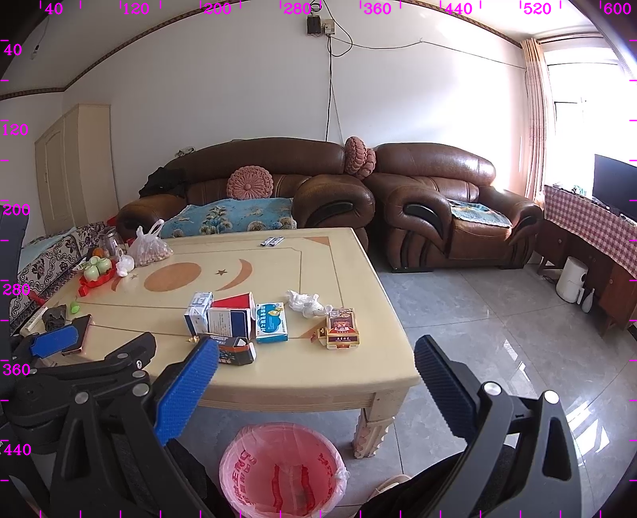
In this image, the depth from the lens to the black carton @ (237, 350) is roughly 0.38 m.
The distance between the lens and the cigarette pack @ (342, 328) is 0.46 m.
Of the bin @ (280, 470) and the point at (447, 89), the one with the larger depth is the point at (447, 89).
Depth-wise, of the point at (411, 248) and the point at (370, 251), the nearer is the point at (411, 248).
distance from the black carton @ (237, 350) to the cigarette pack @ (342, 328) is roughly 0.20 m
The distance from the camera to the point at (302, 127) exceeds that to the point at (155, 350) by 1.80 m.
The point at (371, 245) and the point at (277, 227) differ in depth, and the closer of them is the point at (277, 227).
